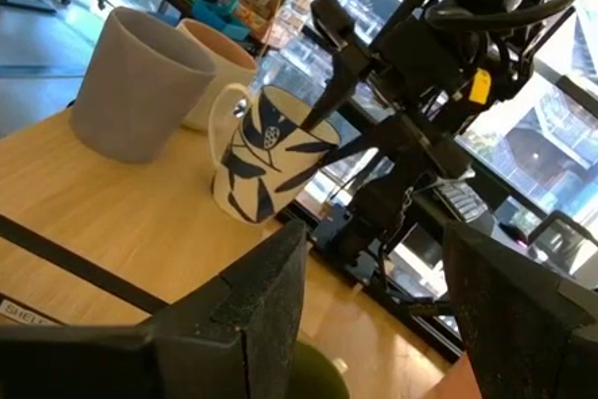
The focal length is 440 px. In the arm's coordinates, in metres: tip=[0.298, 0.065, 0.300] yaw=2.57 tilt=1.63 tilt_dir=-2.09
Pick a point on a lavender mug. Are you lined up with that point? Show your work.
Lavender mug: pixel (150, 84)
Spot straight below the gripper: below the image
Gap right in the image ≈ -0.125 m
Gap up in the image ≈ 0.218 m
Image right, in the arm's axes = (cos(yaw), sin(yaw)) = (cos(2.57), sin(2.57)) = (-0.841, 0.541)
Image up, in the arm's axes = (-sin(yaw), cos(yaw)) = (-0.541, -0.841)
Move = gap right × image right + gap up × image up = -0.125 × (-0.841, 0.541) + 0.218 × (-0.541, -0.841) = (-0.013, -0.251) m
Target = tip + move = (0.298, 0.065) + (-0.013, -0.251) = (0.285, -0.186) m
Length of the move = √((-0.013)² + (-0.251)²) = 0.251 m
Lined up (within 0.02 m)? 0.251 ≥ 0.02, so no
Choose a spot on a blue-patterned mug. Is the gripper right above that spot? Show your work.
Blue-patterned mug: pixel (264, 167)
Spot straight below the gripper: below the image
Gap right in the image ≈ -0.021 m
Gap up in the image ≈ 0.247 m
Image right, in the arm's axes = (cos(yaw), sin(yaw)) = (cos(2.57), sin(2.57)) = (-0.841, 0.541)
Image up, in the arm's axes = (-sin(yaw), cos(yaw)) = (-0.541, -0.841)
Move = gap right × image right + gap up × image up = -0.021 × (-0.841, 0.541) + 0.247 × (-0.541, -0.841) = (-0.116, -0.219) m
Target = tip + move = (0.298, 0.065) + (-0.116, -0.219) = (0.182, -0.154) m
Length of the move = √((-0.116)² + (-0.219)²) = 0.248 m
Lined up (within 0.02 m)? 0.248 ≥ 0.02, so no
